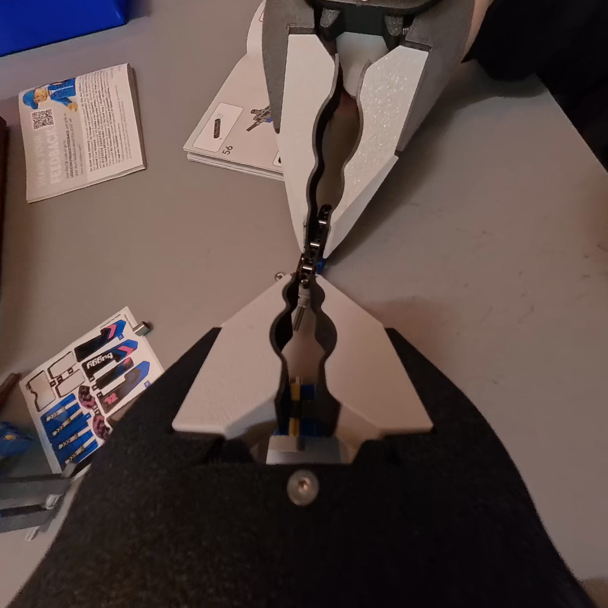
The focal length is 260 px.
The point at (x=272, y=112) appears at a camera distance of 136 mm.
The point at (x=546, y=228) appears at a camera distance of 178 mm.
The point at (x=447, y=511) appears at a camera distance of 46 mm.
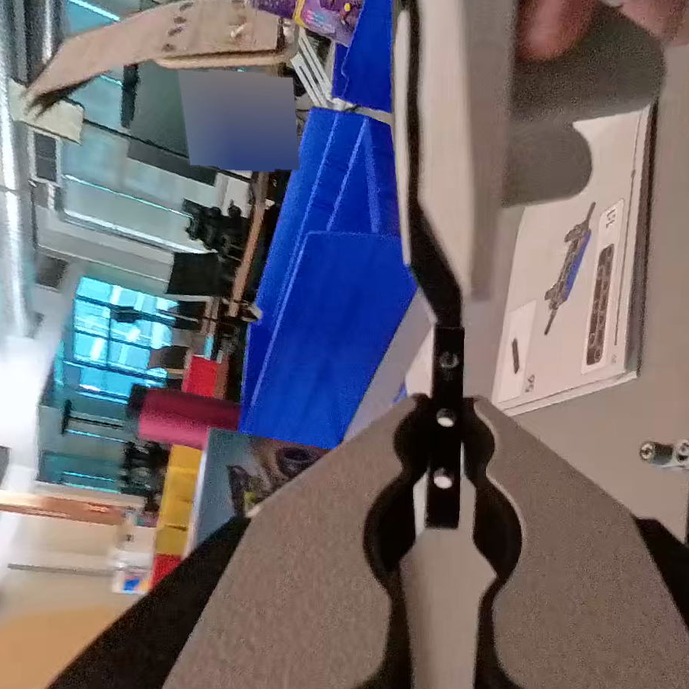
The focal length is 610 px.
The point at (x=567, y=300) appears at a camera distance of 297 mm.
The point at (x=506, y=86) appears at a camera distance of 140 mm.
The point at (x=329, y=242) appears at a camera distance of 498 mm.
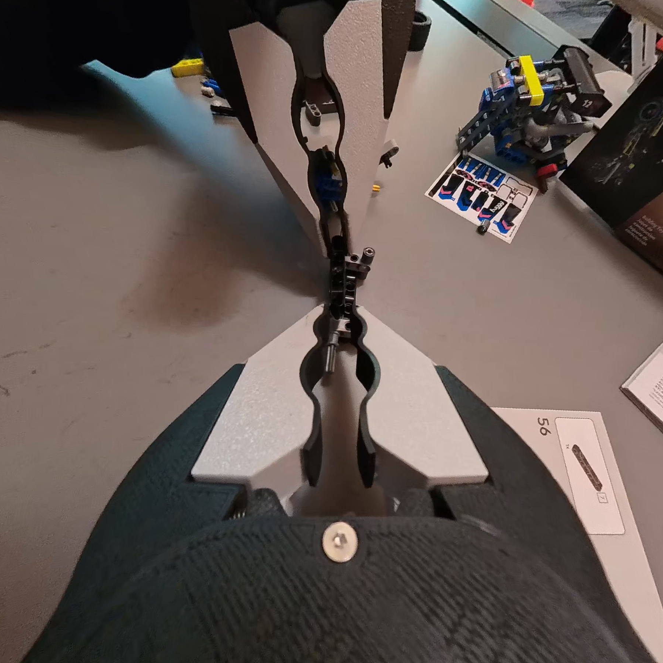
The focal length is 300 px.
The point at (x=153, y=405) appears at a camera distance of 151 mm.
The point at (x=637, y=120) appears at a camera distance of 213 mm.
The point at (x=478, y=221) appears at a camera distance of 239 mm.
